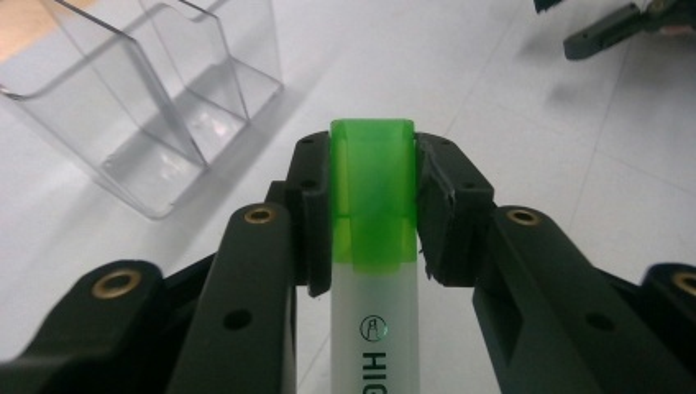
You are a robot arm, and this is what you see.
| the point at [599, 194] vs the point at [299, 160] nearer camera | The point at [299, 160] |
| lens-to-green-capped highlighter seen at [373, 247] distance | 8.8 centimeters |
| range the green-capped highlighter seen at [373, 247] to the point at [599, 194] | 20.7 centimeters |
| depth reading for the point at [2, 217] | 20.4 centimeters |
| the point at [485, 189] range from camera | 8.0 centimeters |
| camera-to-point at [499, 192] distance | 22.2 centimeters |
| the point at [485, 28] z-depth | 29.4 centimeters |
| the point at [498, 286] depth from viewpoint | 7.5 centimeters |
